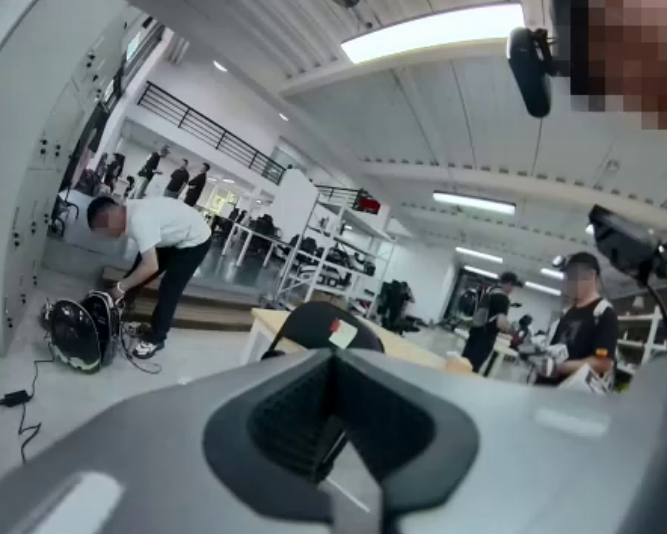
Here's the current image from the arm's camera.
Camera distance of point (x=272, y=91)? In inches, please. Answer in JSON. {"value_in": 84.0}
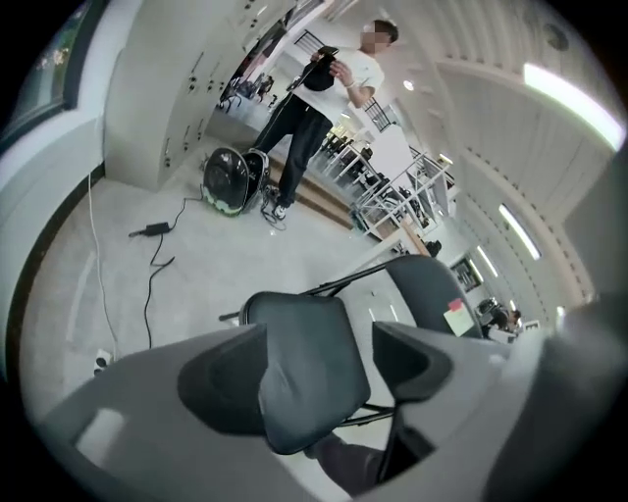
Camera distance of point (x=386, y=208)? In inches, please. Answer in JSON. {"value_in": 101.1}
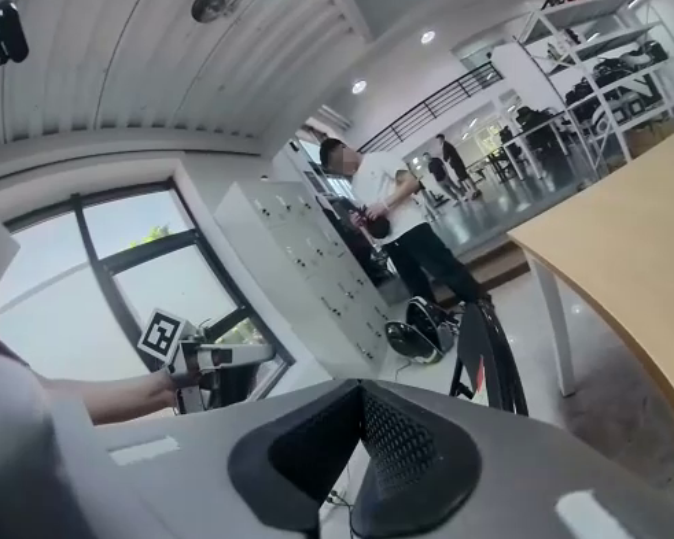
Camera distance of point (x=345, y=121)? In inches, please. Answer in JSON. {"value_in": 258.6}
